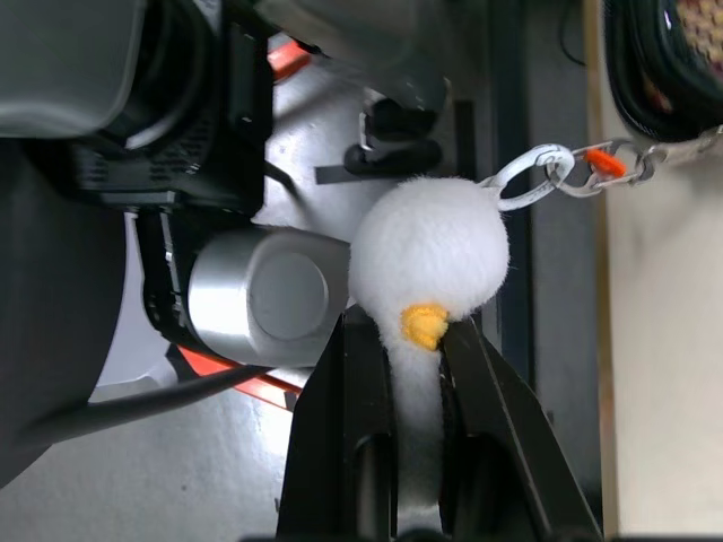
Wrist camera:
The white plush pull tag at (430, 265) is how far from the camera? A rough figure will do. 7 cm or so.
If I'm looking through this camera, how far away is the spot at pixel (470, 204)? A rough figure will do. Depth: 8 cm.
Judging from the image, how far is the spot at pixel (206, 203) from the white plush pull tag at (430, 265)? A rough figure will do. The distance is about 20 cm.
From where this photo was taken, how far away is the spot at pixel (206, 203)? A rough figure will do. That's 25 cm.
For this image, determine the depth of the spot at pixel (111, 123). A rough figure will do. I'd say 18 cm.
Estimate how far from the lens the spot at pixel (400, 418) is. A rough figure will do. It's 7 cm away.
